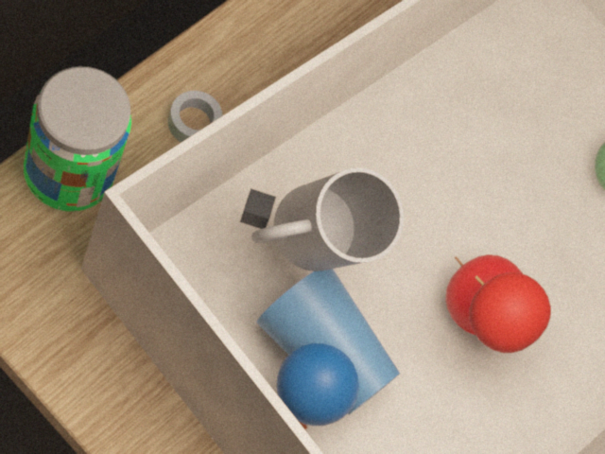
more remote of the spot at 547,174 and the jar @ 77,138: spot at 547,174
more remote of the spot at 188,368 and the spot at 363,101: spot at 363,101
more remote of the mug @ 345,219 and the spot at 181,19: spot at 181,19
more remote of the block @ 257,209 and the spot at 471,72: spot at 471,72
